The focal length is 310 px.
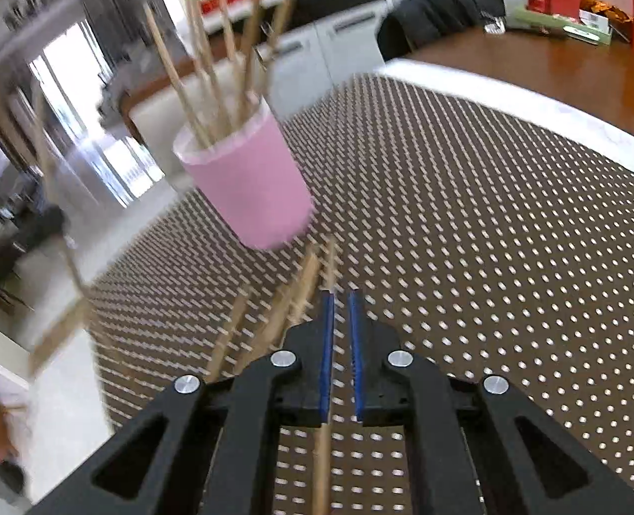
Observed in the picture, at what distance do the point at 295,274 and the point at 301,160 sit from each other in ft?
0.499

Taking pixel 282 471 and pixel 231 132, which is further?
pixel 231 132

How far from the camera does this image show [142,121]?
2.215 ft

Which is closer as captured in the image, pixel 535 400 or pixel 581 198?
pixel 535 400

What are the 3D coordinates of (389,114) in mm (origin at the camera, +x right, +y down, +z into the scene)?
(89, -177, 347)

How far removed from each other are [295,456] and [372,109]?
38.3 cm

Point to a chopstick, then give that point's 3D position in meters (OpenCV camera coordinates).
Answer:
[322, 483], at (0.000, 0.141, 0.153)

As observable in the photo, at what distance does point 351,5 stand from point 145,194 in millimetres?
1948

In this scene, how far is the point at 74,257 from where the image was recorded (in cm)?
197.4

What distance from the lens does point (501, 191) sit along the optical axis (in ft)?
0.763

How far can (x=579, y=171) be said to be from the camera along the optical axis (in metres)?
0.213

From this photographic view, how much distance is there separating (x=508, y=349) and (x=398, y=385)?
13.5 centimetres

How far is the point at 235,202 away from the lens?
0.232 m

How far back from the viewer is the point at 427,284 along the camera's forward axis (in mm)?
210

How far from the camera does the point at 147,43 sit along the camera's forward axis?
3.450 meters

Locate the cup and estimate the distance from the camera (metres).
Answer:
[254, 188], 0.223 metres

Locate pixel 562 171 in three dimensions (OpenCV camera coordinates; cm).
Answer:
(23.7, -7.6, 22.1)

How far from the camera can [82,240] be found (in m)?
2.076

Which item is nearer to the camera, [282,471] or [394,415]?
[394,415]
